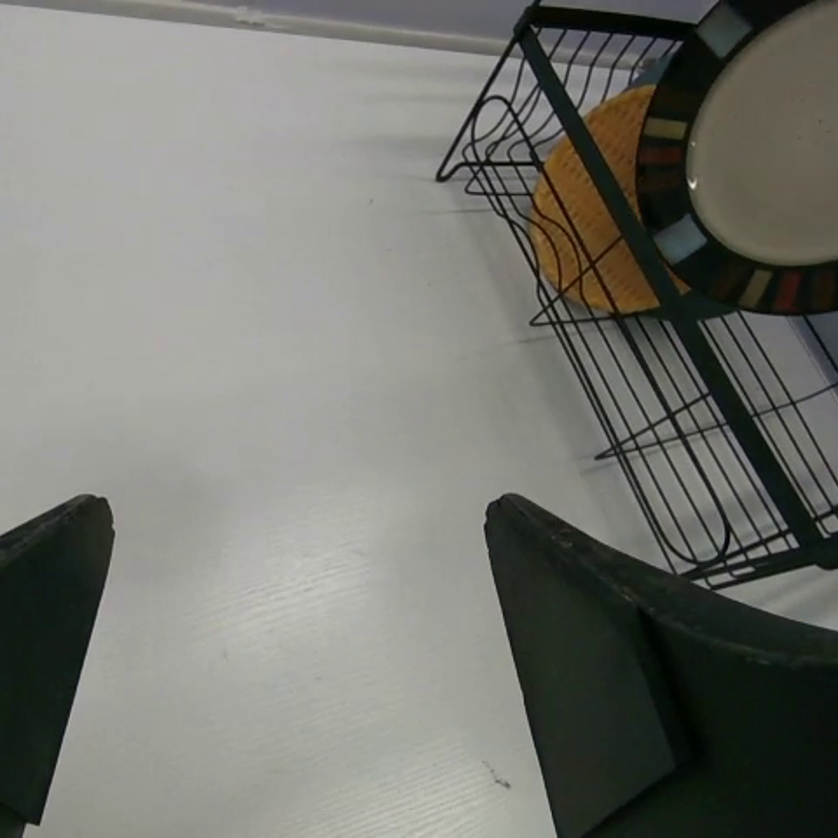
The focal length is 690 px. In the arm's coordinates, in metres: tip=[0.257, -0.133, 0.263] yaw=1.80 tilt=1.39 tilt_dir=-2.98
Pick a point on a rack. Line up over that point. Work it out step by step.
Rack: pixel (742, 435)
Going straight down, the gripper lands at: (153, 673)
Gap right in the image: about 0.302 m
Gap up in the image: about 0.123 m
Image right, in the arm's axes = (cos(yaw), sin(yaw)) = (cos(1.80), sin(1.80)) = (-0.227, 0.974)
Image up, in the arm's axes = (-sin(yaw), cos(yaw)) = (-0.974, -0.227)
Move = gap right * image right + gap up * image up = 0.302 * (-0.227, 0.974) + 0.123 * (-0.974, -0.227) = (-0.188, 0.266) m
Target = tip + move = (0.257, -0.133) + (-0.188, 0.266) = (0.069, 0.133) m
Distance to move = sqrt((-0.188)^2 + 0.266^2) = 0.326 m
Lined up to begin with (within 0.02 m)? 0.326 >= 0.02, so no
